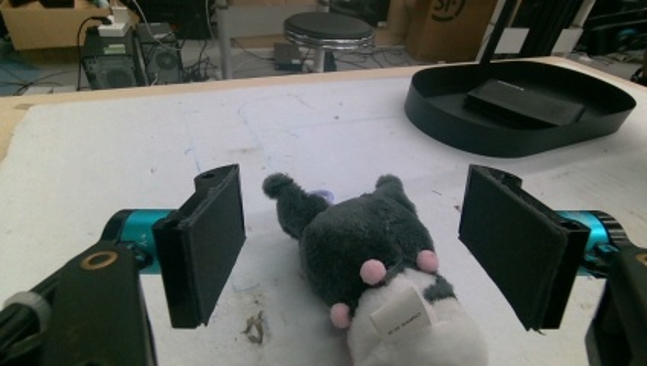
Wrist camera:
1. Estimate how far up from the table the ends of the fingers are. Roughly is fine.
8 centimeters
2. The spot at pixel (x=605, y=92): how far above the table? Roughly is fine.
2 centimeters
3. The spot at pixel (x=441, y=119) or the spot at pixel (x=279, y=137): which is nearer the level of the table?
the spot at pixel (x=279, y=137)
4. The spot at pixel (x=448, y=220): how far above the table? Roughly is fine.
0 centimeters
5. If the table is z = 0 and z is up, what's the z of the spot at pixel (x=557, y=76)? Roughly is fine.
2 centimeters
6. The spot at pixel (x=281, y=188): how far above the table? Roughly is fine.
4 centimeters
